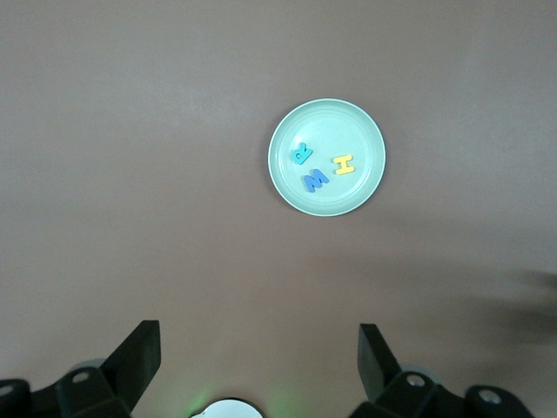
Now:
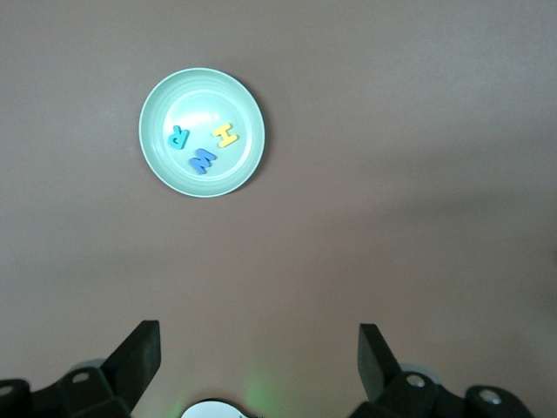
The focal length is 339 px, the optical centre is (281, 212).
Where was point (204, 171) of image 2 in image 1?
[313, 190]
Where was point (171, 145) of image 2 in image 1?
[293, 159]
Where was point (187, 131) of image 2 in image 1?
[311, 151]
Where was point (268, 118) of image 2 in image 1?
[387, 161]
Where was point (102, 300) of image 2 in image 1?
[173, 277]
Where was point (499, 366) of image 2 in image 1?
out of view
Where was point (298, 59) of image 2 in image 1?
[428, 119]
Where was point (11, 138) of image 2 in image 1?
[149, 109]
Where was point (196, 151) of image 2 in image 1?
[312, 171]
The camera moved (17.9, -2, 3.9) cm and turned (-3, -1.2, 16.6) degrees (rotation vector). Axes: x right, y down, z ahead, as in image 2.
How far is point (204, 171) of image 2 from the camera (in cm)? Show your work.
In image 1: (313, 190)
Lens distortion: small
Corrected for the turn = (313, 190) rotated by (3, 1.2, -16.6) degrees = (310, 163)
Disparity in x = 310 - 204 = 106 px
Pixels from centre = 310 - 281 = 29 px
Depth = (focal length · move right - pixels from centre · move ahead) / disparity = (339 · 17.9 - 29 · 3.9) / 106 = (6068.1 - 113.1) / 106 = 5955 / 106 = 56.2 cm
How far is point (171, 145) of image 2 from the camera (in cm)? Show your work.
In image 1: (293, 159)
Lens distortion: small
Corrected for the turn = (293, 159) rotated by (3, 1.2, -16.6) degrees = (282, 139)
Disparity in x = 282 - 171 = 111 px
Pixels from centre = 282 - 281 = 1 px
Depth = (focal length · move right - pixels from centre · move ahead) / disparity = (339 · 17.9 - 1 · 3.9) / 111 = (6068.1 - 3.9) / 111 = 6064.2 / 111 = 54.6 cm
